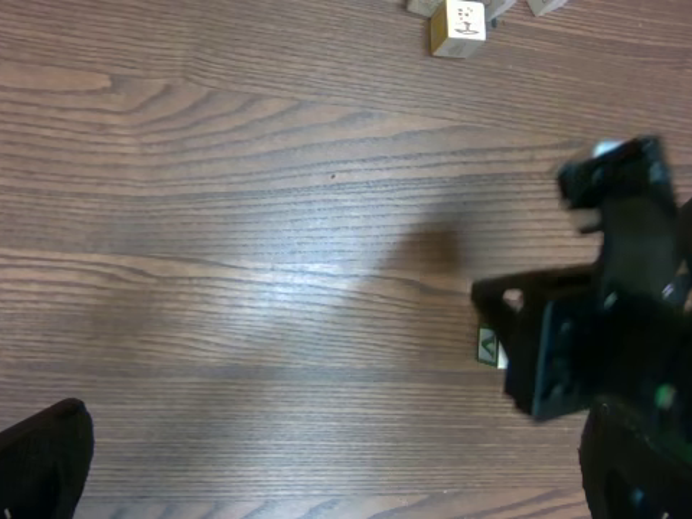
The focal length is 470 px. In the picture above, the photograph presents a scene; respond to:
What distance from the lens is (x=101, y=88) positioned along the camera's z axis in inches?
12.15

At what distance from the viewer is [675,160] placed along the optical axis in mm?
423

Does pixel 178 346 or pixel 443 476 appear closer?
pixel 178 346

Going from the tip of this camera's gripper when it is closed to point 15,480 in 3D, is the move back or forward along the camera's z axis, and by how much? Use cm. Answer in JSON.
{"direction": "back", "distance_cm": 2.7}

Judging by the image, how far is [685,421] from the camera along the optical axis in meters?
0.183

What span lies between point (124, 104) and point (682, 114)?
46.9cm

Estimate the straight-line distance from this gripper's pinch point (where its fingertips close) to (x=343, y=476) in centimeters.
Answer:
26.4

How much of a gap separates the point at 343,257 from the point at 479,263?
0.356 ft

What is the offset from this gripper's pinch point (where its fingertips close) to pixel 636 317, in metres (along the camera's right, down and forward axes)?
(0.133, -0.008, 0.116)

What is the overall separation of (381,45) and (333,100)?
6.0 cm

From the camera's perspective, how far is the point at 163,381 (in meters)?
0.305

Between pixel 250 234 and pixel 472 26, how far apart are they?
224 millimetres

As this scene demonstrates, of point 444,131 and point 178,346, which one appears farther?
point 444,131

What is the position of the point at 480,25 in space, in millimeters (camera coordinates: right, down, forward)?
(100, -174, 350)

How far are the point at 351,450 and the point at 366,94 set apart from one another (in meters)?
0.263

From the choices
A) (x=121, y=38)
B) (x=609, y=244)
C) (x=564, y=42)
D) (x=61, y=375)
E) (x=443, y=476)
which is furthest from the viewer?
(x=564, y=42)

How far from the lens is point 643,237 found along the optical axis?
21.6 cm

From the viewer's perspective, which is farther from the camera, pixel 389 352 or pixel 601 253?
pixel 389 352

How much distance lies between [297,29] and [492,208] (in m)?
0.202

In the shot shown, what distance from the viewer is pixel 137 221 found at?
0.308m

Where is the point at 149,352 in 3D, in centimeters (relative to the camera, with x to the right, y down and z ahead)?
(-13.0, 6.2, 30.4)

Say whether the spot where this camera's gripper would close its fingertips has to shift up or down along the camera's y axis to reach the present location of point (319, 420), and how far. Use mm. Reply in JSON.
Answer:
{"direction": "down", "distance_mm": 79}

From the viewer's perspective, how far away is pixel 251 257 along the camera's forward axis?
1.068 feet

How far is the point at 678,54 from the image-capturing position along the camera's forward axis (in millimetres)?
433

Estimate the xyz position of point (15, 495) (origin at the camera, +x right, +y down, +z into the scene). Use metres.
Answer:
(-0.050, 0.036, 0.068)

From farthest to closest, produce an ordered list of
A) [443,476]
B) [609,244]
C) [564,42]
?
[564,42]
[443,476]
[609,244]

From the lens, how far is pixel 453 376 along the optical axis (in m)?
0.357
